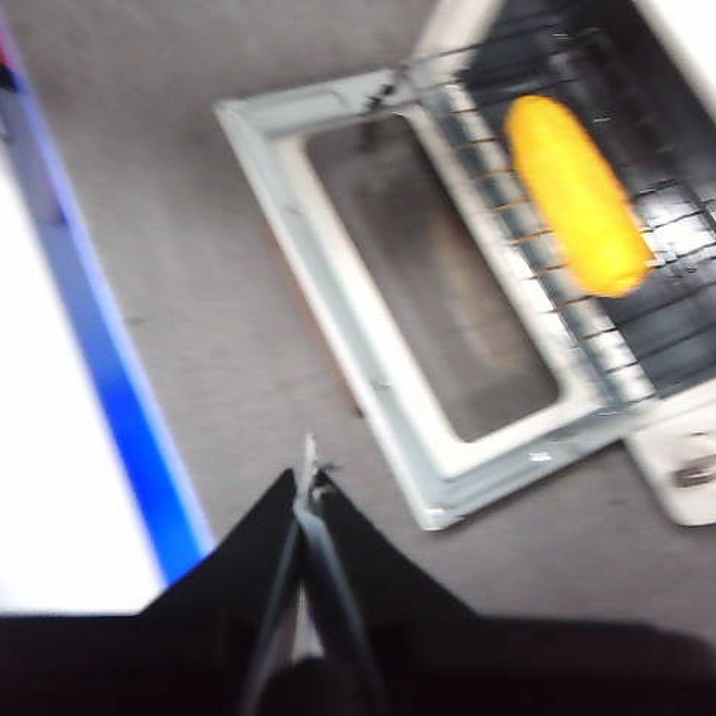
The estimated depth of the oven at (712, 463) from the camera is 38 cm.
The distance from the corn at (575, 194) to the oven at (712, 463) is 17 cm.
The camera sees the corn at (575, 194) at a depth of 39 cm.
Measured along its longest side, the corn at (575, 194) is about 14 cm.
